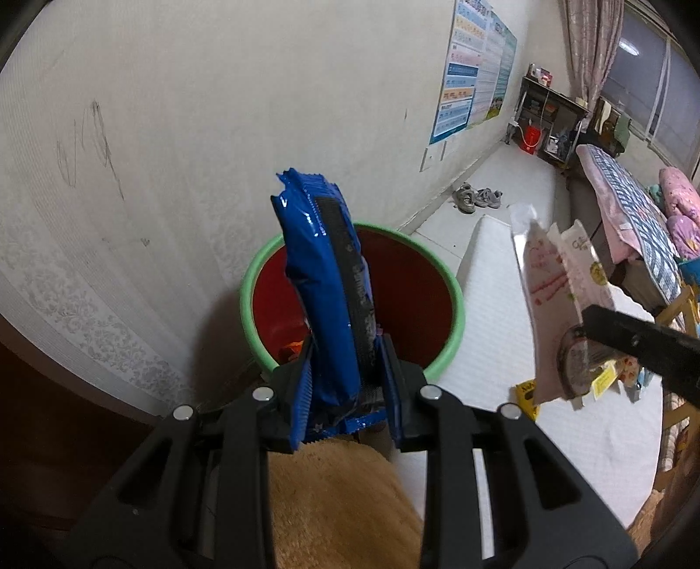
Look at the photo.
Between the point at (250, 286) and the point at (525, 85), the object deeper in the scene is the point at (525, 85).
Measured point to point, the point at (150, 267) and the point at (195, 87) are 229 mm apart.
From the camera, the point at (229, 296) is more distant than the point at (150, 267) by 160 mm.
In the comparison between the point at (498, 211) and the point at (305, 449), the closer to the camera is the point at (305, 449).
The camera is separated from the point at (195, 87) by 201 mm.
